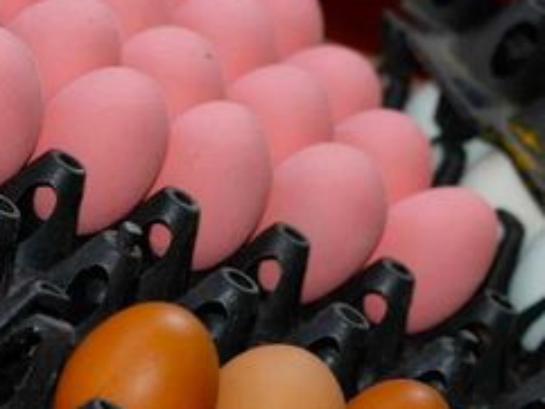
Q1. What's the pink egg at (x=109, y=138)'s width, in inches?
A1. 1.6 inches

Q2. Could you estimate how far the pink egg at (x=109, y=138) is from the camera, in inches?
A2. 37.0 inches

